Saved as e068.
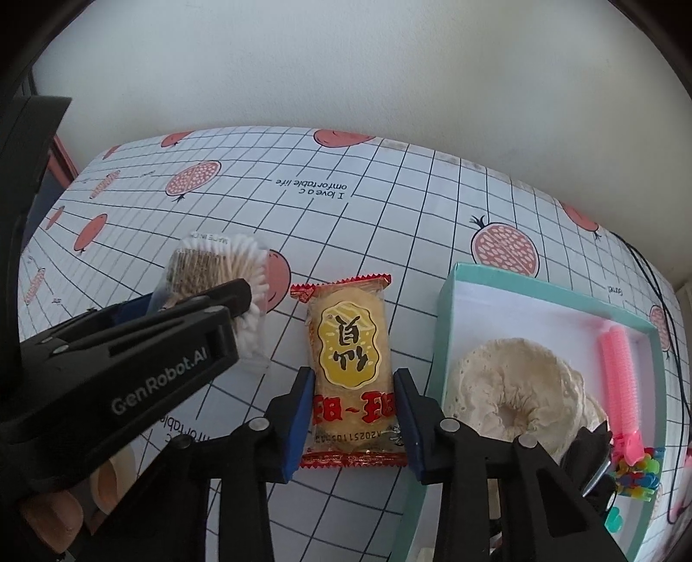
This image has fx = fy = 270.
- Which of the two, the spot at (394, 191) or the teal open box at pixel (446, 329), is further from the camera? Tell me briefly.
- the spot at (394, 191)
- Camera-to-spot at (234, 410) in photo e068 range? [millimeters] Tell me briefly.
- Roughly 131 millimeters.
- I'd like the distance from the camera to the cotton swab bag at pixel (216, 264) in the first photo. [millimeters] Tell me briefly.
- It's roughly 133 millimeters from the lens.
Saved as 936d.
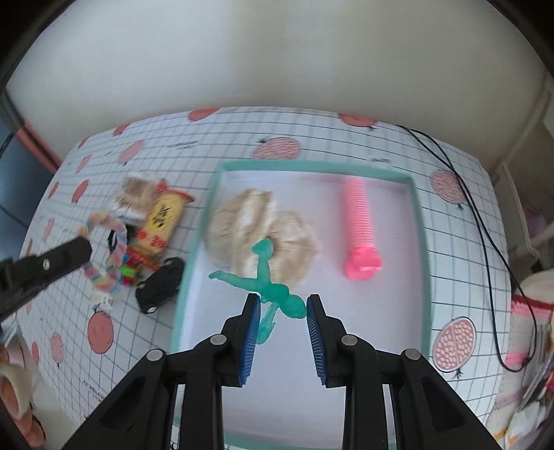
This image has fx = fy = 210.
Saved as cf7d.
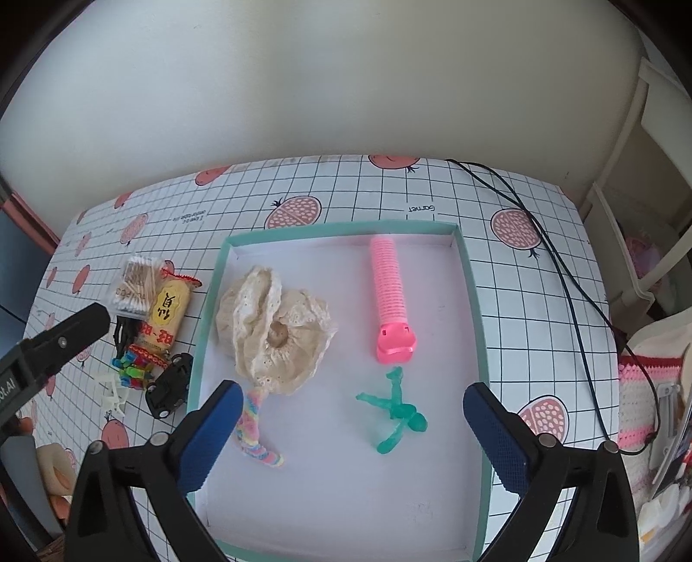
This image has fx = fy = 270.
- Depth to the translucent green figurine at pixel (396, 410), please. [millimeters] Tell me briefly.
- I'd say 176 millimeters.
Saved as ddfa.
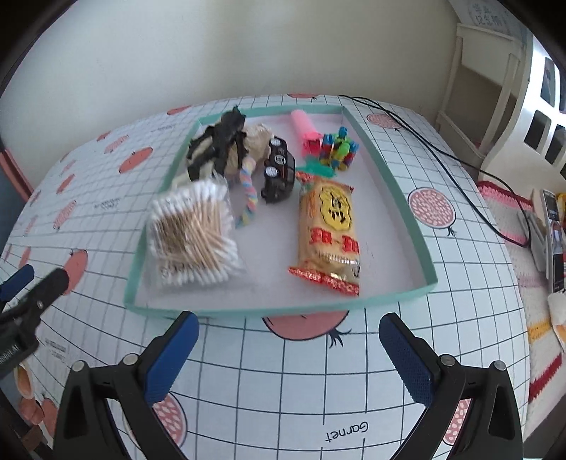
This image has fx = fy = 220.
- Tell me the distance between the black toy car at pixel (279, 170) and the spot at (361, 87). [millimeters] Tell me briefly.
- They're about 418 millimeters apart.
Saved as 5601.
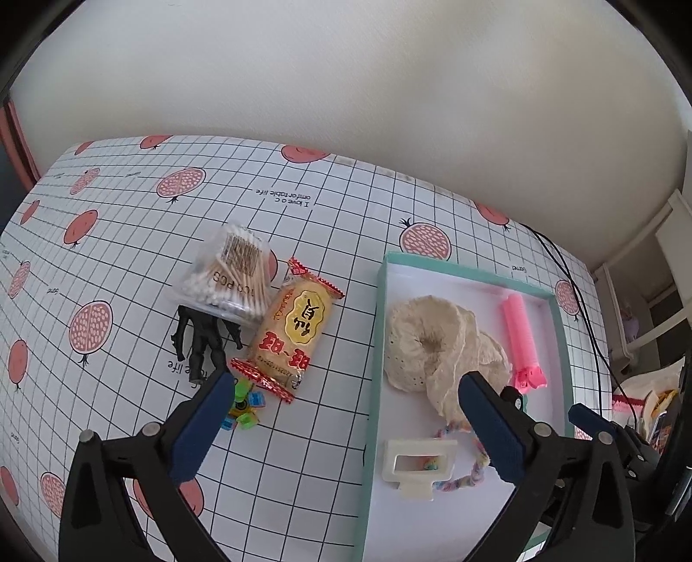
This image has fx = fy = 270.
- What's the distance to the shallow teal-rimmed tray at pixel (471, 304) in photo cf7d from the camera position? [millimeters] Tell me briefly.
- The depth is 197 millimeters.
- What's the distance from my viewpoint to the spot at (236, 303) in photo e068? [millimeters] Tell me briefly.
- Depth: 117 millimeters.
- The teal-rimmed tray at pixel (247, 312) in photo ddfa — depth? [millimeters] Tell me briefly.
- Looks like 125 millimeters.
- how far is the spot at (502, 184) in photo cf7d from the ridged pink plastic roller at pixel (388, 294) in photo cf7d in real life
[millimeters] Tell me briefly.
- I get 235 millimeters.
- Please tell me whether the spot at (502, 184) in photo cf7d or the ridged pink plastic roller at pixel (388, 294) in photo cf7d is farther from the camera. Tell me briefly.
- I'd go with the spot at (502, 184) in photo cf7d.
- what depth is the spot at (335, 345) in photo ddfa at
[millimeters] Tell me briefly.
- Estimated at 137 millimeters.
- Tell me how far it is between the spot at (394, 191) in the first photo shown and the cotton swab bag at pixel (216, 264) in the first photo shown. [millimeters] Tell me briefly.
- 153 millimeters
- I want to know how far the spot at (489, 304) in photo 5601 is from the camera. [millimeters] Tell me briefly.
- Close to 258 millimeters.
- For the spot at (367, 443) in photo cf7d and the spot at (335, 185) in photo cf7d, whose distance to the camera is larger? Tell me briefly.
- Probably the spot at (335, 185) in photo cf7d.
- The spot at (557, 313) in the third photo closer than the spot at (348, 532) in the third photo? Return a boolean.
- false
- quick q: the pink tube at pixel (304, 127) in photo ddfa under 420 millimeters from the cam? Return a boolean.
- true
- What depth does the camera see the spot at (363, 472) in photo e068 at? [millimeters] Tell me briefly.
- It's 117 millimeters away.
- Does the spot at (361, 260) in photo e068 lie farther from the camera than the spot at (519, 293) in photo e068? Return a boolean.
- true
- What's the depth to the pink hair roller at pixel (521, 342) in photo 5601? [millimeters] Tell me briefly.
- It's 222 millimeters away.
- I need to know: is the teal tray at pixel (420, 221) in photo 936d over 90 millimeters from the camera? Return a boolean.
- true
